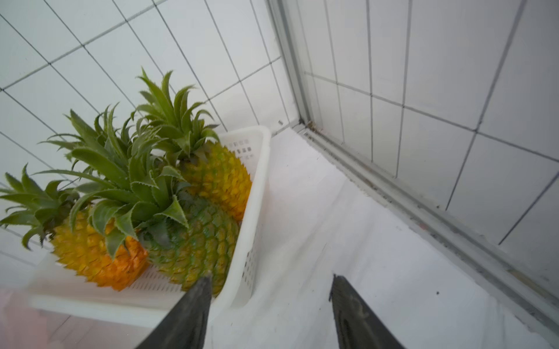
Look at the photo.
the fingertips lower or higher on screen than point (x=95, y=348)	higher
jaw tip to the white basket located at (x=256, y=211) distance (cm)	12.7
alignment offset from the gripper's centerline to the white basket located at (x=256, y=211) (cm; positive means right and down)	-1.9, 4.5
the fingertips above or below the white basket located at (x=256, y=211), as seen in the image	below
